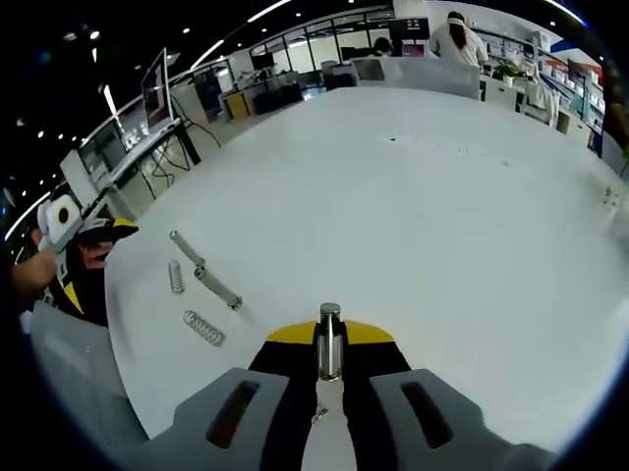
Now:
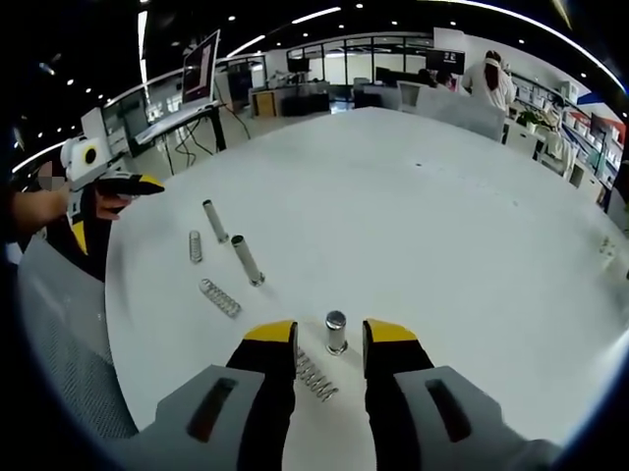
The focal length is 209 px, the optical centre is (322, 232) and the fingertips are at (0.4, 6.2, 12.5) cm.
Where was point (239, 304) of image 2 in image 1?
[221, 332]
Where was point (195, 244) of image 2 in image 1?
[175, 275]
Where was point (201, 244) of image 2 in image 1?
[181, 274]
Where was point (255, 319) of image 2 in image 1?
[240, 343]
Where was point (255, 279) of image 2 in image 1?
[232, 303]
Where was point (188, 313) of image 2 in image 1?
[179, 347]
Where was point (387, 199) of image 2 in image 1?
[363, 184]
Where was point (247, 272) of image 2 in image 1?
[223, 298]
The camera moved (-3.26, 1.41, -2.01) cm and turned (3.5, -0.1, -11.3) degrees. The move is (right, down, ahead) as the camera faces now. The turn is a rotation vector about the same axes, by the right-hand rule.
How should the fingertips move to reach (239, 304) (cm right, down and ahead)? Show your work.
In image 1: (221, 332)
Lens distortion: too large to triangulate
Estimated depth ≈ 17.6 cm
Right of the camera ≈ -7.8 cm
Down from the camera ≈ 6.8 cm
From the fingertips = (right, down, depth) − fingertips = (-7.8, 6.8, 17.6) − (0.4, 6.2, 12.5) = (-8.2, 0.6, 5.1) cm
Between the fingers? no
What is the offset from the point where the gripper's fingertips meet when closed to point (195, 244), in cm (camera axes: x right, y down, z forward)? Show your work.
In image 1: (175, 275)
Lens distortion: too large to triangulate
Estimated depth ≈ 23.2 cm
Right of the camera ≈ -16.5 cm
Down from the camera ≈ 1.6 cm
From the fingertips = (right, down, depth) − fingertips = (-16.5, 1.6, 23.2) − (0.4, 6.2, 12.5) = (-16.9, -4.6, 10.7) cm
Between the fingers? no
